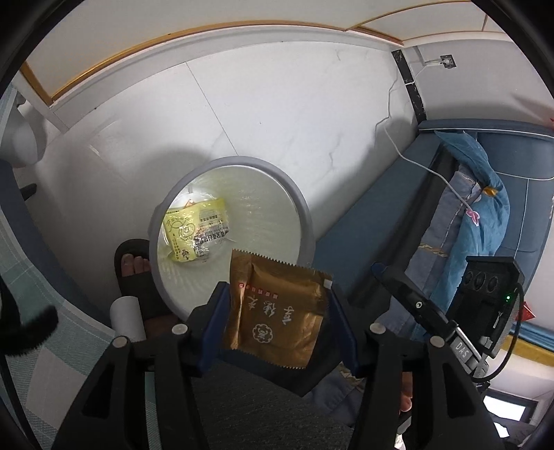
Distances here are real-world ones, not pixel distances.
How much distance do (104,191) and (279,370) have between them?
1.404ft

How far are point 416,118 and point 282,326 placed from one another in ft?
4.63

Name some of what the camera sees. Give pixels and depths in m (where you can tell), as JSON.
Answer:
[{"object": "brown foil sachet", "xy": [277, 312], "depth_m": 0.110}, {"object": "white cable", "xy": [426, 169]}, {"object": "floor", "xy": [277, 121], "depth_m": 0.459}, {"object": "dark slipper", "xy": [137, 278], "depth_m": 0.291}, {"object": "blue sofa", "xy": [519, 166]}, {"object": "yellow wrapper", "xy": [195, 234], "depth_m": 0.376}]

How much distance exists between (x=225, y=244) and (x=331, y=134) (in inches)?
17.04

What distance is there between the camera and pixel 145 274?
29.8cm

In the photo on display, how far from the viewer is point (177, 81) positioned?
1.018 feet

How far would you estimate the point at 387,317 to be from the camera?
0.28 metres

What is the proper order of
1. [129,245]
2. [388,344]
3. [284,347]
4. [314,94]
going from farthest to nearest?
[314,94]
[129,245]
[284,347]
[388,344]

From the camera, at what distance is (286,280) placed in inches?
4.46

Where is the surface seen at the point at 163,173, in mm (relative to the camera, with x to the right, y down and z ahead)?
(-212, -117, 346)

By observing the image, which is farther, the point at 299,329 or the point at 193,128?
the point at 193,128

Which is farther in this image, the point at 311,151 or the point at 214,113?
the point at 311,151

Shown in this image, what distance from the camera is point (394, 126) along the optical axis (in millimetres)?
778

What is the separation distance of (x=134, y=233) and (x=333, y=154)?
0.54 metres

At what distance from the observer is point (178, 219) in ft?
1.16

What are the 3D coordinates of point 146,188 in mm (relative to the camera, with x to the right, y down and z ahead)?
(-239, -89, 334)

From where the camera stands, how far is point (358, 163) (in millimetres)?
643

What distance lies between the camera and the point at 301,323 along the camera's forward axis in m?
0.11
